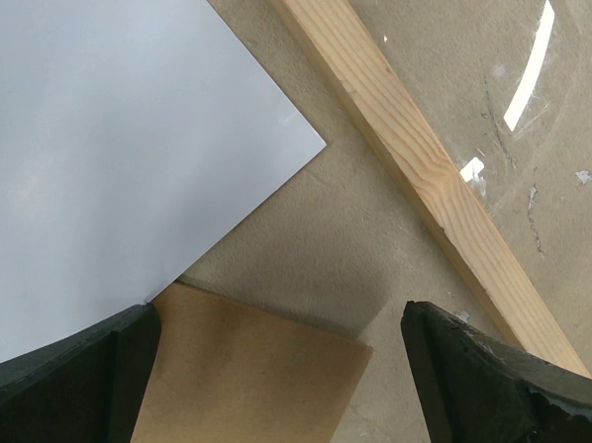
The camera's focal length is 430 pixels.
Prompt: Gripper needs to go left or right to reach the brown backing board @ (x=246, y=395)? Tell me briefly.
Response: That's left.

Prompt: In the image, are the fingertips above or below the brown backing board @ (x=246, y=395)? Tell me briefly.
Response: The fingertips appear above the brown backing board @ (x=246, y=395) in the image.

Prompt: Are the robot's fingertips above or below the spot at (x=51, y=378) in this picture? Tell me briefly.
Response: The robot's fingertips appear above the spot at (x=51, y=378) in the picture.

